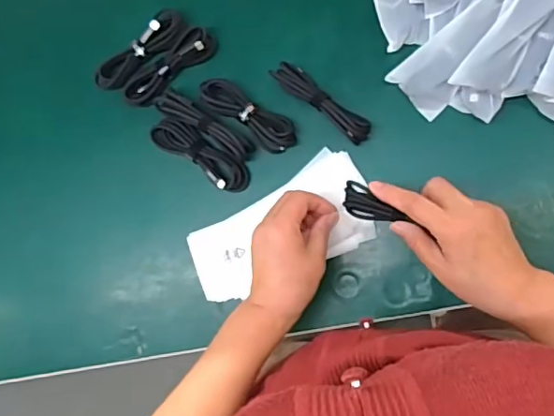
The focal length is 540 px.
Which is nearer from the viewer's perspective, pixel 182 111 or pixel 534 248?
pixel 534 248

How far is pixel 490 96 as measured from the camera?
489 millimetres

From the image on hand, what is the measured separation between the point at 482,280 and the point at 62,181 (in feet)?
1.734

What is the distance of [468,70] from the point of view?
1.560 feet

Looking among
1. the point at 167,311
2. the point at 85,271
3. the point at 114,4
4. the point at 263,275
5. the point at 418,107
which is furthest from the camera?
the point at 85,271

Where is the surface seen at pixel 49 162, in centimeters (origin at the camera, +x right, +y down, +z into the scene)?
(-28.3, -5.7, 69.9)

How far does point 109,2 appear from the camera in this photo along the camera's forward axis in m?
0.655

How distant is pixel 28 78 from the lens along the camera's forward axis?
0.668m

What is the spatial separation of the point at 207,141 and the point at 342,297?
211 mm

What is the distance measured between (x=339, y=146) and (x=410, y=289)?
6.20 inches

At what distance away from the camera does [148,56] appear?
23.06 inches

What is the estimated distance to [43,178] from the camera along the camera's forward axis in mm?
702

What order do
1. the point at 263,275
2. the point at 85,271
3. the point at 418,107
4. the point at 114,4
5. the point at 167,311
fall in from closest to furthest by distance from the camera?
the point at 263,275 → the point at 418,107 → the point at 167,311 → the point at 114,4 → the point at 85,271

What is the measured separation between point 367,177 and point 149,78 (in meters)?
0.253

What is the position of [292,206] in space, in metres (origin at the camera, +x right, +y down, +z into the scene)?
(0.014, -0.001, 0.483)

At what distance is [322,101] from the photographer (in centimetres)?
53.0

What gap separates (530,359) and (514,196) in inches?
12.35

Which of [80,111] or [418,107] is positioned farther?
[80,111]

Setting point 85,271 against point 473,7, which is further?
point 85,271

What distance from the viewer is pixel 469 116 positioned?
51.3cm

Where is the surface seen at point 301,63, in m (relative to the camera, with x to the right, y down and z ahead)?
(0.026, -0.150, 0.562)

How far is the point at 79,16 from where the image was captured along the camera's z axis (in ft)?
2.169

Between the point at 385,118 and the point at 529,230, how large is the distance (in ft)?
0.572
